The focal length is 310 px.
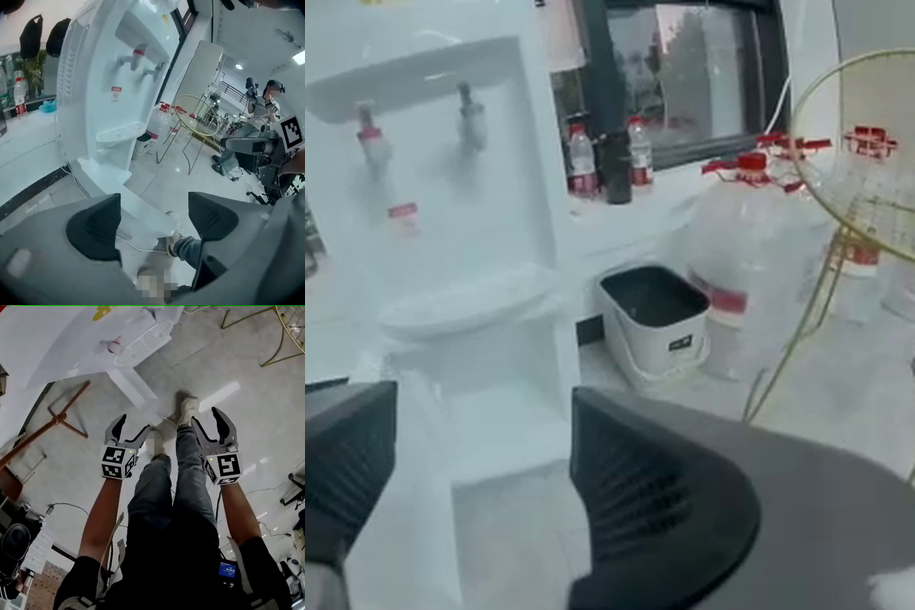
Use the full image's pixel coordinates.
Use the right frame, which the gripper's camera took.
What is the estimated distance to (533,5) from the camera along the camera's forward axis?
23.8 centimetres

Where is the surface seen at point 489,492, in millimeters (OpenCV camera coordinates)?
(-213, 397, 588)

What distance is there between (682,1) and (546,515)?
1.61 m

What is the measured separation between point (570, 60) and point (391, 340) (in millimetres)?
993

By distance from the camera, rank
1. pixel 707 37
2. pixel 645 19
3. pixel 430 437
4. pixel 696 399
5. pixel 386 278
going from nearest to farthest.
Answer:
pixel 386 278 < pixel 430 437 < pixel 696 399 < pixel 645 19 < pixel 707 37

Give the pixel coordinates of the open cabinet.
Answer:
(510, 532)

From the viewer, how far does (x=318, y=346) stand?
0.59 m

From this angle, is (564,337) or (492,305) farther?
(564,337)

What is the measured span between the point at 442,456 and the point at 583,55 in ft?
3.80

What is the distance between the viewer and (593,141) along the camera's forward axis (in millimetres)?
855

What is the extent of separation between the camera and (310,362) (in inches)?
23.69

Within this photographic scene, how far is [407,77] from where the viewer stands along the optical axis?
0.704 feet

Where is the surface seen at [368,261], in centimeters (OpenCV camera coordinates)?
(-28.3, -4.2, 29.5)

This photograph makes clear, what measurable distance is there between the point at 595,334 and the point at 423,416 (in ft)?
1.86

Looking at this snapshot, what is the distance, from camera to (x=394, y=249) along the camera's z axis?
31.4 centimetres

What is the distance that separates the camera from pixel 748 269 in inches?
26.98

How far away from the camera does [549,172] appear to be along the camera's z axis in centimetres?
34.2

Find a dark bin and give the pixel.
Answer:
(655,317)

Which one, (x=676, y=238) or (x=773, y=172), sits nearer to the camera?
(x=773, y=172)
